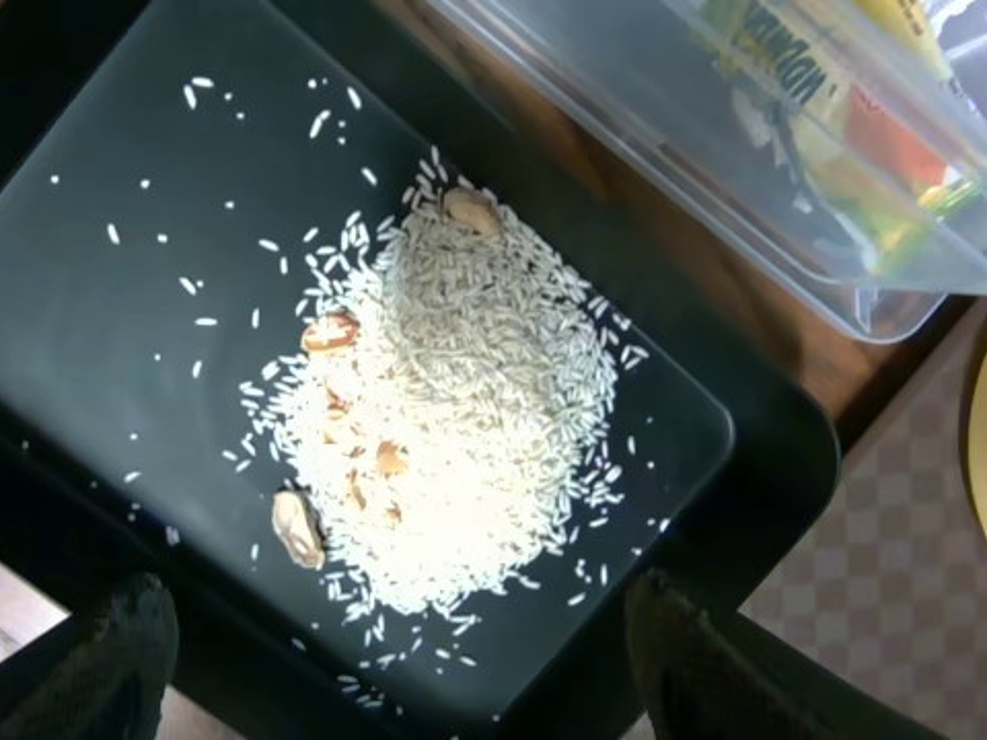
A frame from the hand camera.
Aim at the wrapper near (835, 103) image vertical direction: Up
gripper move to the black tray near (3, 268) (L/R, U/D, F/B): 12.8 cm to the left, 0.7 cm up, 13.8 cm forward
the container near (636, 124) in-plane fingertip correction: 7.9 cm to the right, 4.9 cm up
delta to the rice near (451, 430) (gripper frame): 1.9 cm to the right, 4.6 cm down, 12.4 cm forward
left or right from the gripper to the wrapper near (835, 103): Right
